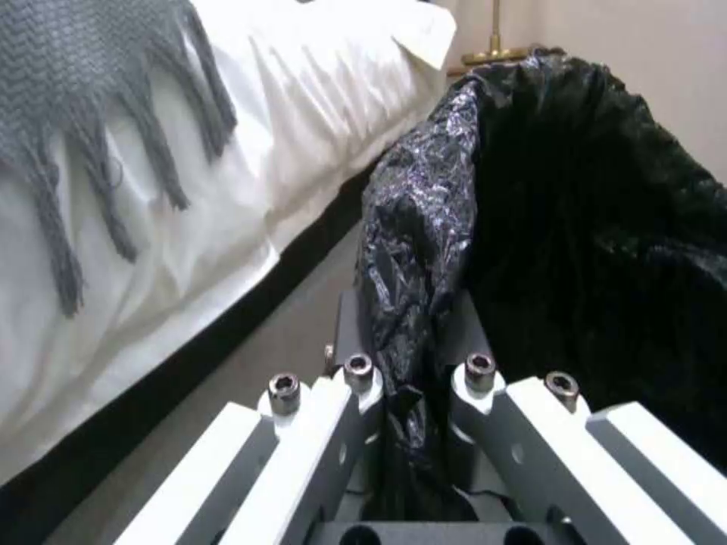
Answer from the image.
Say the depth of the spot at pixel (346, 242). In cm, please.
~83.1 cm
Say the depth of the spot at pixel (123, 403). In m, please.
~0.357 m
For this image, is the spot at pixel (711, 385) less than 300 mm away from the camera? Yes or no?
yes
